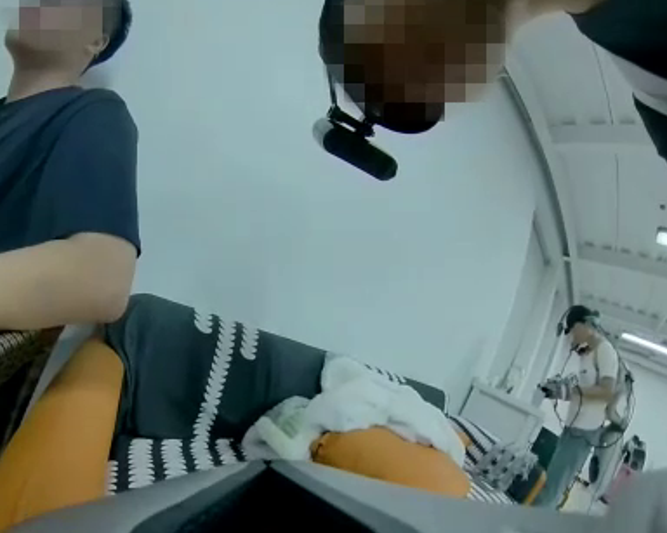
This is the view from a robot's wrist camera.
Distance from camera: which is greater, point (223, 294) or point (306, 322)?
point (306, 322)
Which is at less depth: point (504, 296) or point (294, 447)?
point (294, 447)
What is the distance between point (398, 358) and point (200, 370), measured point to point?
79.7 centimeters
